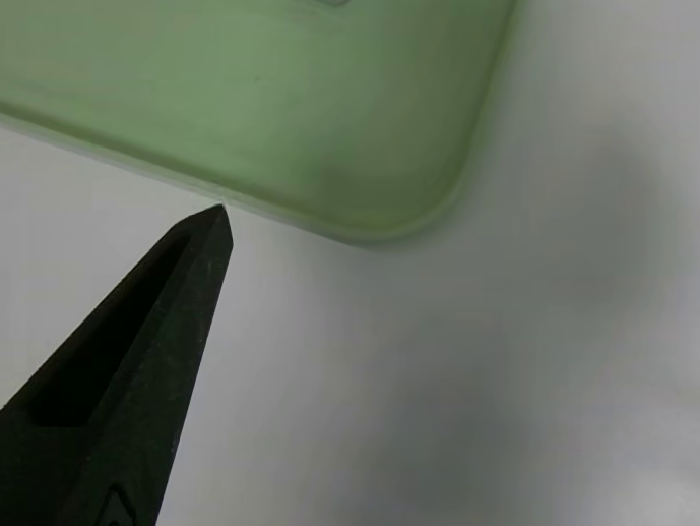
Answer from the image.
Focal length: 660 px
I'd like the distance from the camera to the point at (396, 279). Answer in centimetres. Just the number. 22.7
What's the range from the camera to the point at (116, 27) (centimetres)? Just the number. 26.3
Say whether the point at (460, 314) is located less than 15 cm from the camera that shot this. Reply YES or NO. NO
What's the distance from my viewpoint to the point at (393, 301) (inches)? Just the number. 9.0
